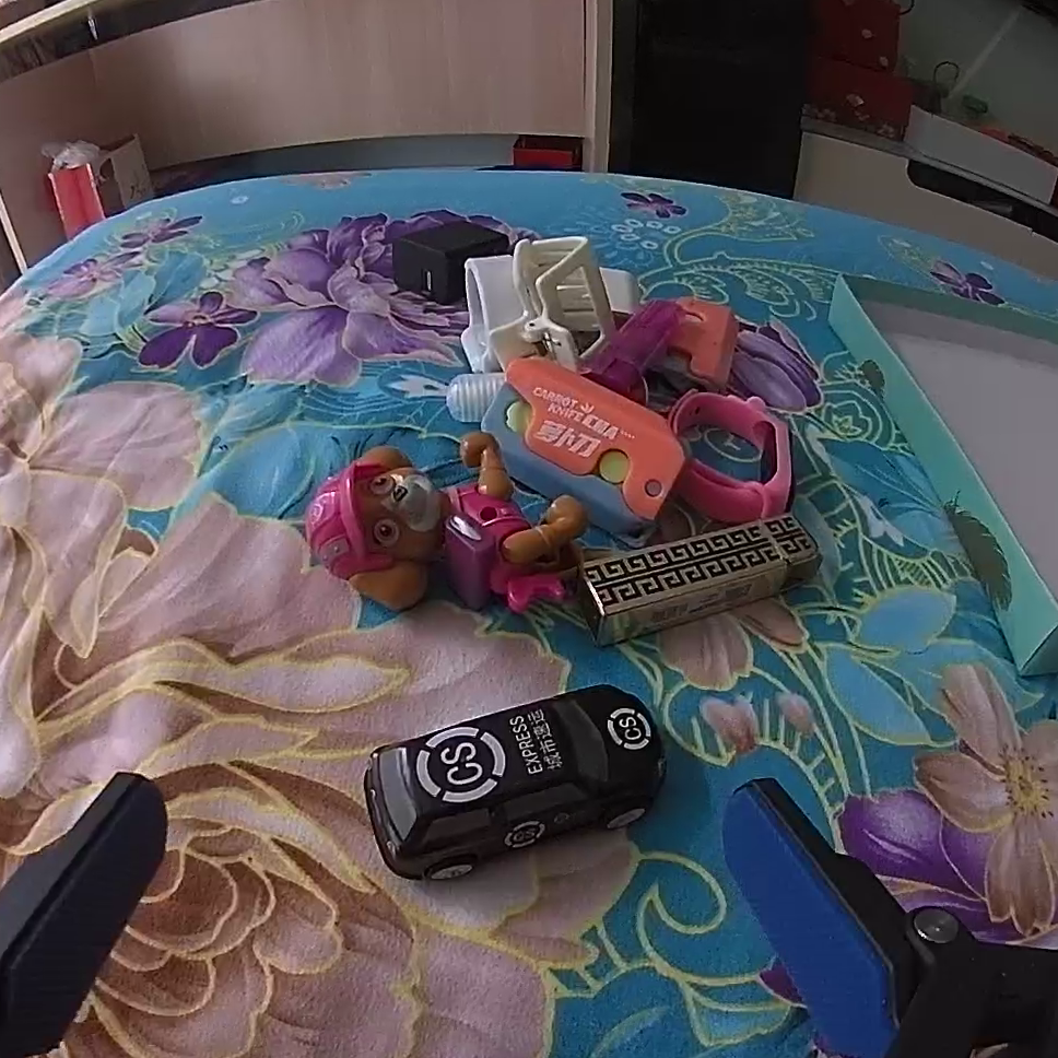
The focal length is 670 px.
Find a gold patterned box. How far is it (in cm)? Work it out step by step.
Position in the image: (702, 578)
Endpoints: (690, 536), (710, 616)
Span in pixels = √((710 − 690)² + (616 − 536)²) = 82 px
Actual span ≈ 2.4 cm
Distance = focal length × actual span / span in pixels = 670 × 2.4 / 82 = 19.6 cm
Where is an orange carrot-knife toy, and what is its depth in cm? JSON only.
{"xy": [587, 447], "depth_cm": 20.6}
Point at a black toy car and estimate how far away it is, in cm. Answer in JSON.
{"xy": [516, 780], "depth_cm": 13.6}
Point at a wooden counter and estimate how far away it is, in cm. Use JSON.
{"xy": [319, 54], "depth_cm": 112.9}
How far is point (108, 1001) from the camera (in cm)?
12.8
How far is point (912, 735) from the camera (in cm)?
15.5
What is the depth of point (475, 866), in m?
0.149
